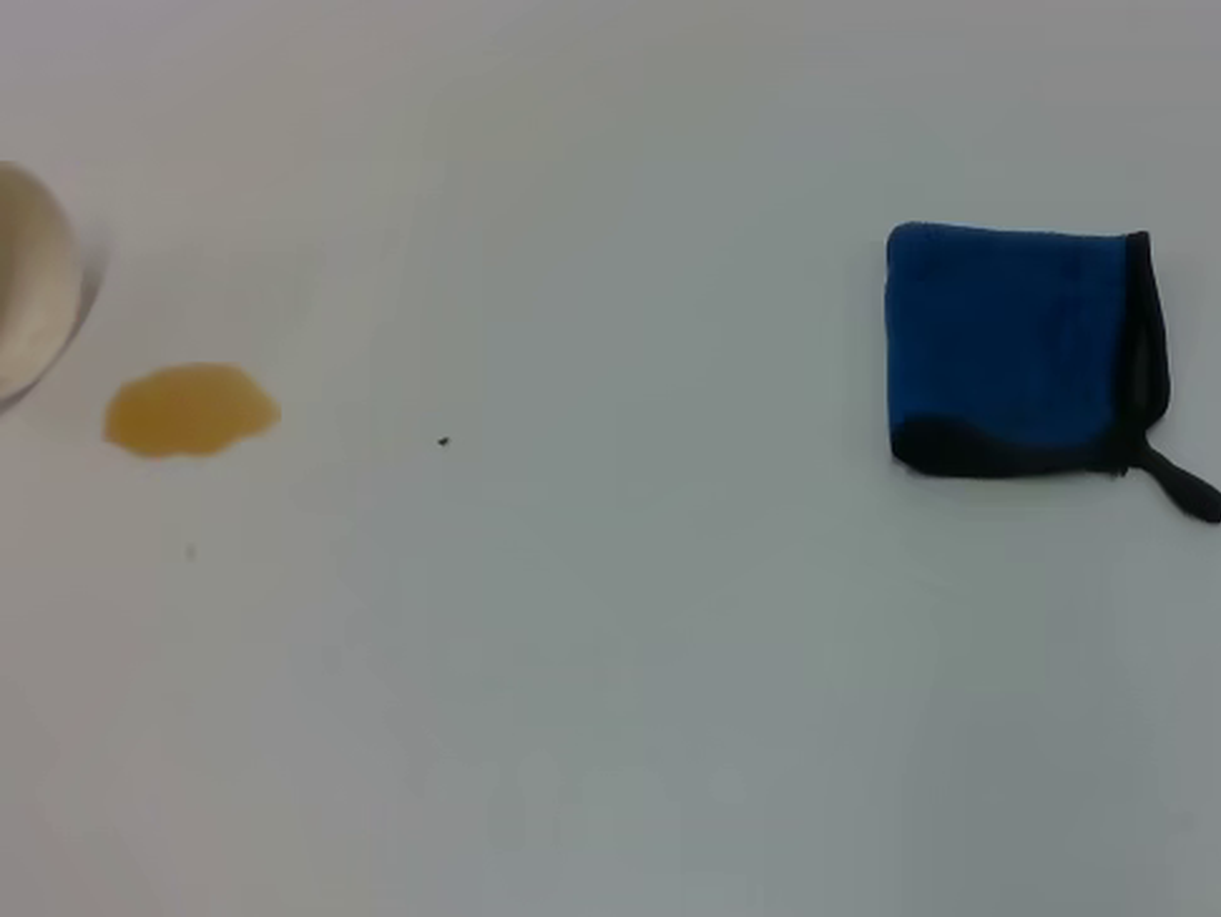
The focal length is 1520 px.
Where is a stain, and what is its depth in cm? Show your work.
Location: (189, 413)
Edges: (103, 414), (278, 405)
Size in the image = √((278 − 103)² + (414 − 405)²) = 175 px
Real size ≈ 6.6 cm
Depth = focal length × real size / size in the image = 1520 × 6.6 / 175 = 57.3 cm
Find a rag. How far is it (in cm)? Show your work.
Location: (1018, 347)
Edges: (887, 364), (1169, 377)
Size in the image = √((1169 − 887)² + (377 − 364)²) = 282 px
Real size ≈ 11.0 cm
Depth = focal length × real size / size in the image = 1520 × 11.0 / 282 = 59.3 cm
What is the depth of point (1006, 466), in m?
0.578
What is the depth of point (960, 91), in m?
0.697
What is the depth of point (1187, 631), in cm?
54.9
